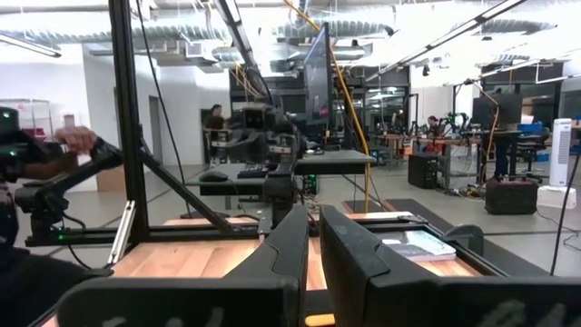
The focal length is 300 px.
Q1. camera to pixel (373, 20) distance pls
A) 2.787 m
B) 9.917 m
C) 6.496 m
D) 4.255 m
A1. D)

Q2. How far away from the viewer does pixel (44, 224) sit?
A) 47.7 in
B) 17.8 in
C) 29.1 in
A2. C)

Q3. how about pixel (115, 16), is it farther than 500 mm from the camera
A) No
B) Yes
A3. B)

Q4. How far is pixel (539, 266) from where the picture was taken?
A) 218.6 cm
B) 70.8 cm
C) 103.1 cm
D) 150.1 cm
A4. A)

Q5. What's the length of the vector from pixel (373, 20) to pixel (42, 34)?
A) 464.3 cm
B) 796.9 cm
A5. A)

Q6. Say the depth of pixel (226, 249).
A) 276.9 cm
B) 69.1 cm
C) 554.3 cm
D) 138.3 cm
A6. B)

